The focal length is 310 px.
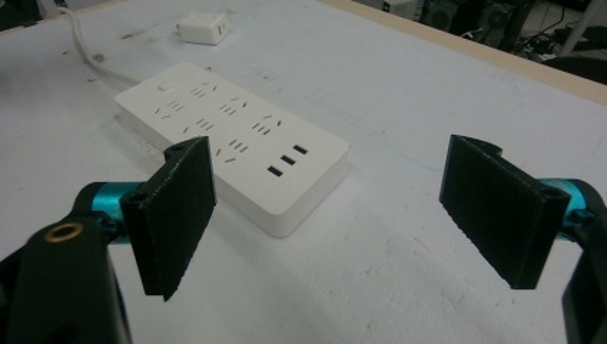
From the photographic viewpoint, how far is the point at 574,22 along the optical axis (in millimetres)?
1870

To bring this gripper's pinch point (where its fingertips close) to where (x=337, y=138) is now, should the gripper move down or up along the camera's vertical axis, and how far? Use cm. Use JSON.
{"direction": "up", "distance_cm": 3.2}

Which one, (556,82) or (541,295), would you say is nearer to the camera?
(541,295)

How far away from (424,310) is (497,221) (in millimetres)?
121

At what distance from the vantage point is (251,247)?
0.216m

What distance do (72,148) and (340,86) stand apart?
27.2 cm

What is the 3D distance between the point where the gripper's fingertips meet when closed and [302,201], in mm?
101

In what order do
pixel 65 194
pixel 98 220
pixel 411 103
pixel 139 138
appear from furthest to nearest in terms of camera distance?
pixel 411 103, pixel 139 138, pixel 65 194, pixel 98 220

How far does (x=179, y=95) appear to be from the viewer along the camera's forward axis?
29.0cm

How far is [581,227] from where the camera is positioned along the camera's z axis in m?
0.074

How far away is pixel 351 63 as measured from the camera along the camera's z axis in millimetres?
378

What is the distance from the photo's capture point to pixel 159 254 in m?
0.075

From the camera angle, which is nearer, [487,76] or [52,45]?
[487,76]

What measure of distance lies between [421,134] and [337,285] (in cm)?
16.7

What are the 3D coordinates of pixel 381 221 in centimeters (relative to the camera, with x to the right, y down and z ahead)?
(5.7, 3.6, 22.7)

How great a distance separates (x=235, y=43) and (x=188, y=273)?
0.324 metres

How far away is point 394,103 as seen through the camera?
32.1cm

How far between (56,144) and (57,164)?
0.031 metres

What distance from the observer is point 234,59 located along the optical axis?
39.3 centimetres

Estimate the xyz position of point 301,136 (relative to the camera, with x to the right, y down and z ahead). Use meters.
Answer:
(-0.001, -0.027, 0.246)

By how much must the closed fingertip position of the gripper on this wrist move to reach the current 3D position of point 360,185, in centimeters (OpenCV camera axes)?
(3.7, 0.5, 13.8)

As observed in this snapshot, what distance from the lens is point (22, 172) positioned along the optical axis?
0.269 m

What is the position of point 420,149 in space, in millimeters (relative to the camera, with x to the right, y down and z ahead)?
(104, -19, 275)

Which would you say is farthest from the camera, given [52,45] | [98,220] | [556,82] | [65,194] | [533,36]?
[533,36]

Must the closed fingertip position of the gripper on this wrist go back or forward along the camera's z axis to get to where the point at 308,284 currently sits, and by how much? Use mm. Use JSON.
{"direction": "forward", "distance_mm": 85}

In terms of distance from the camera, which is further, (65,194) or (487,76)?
(487,76)

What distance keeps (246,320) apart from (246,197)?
76 millimetres
